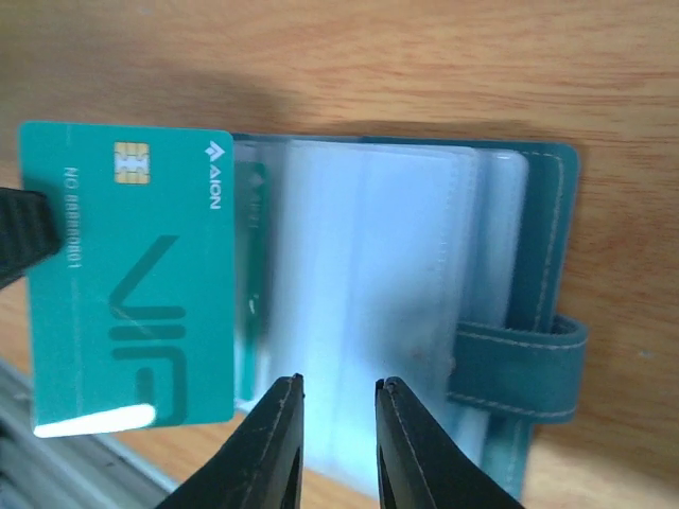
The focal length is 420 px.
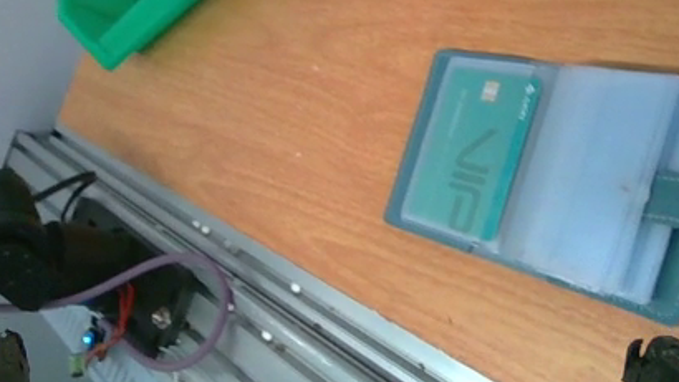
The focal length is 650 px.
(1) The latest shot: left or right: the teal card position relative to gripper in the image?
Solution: right
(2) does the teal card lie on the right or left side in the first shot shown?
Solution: left
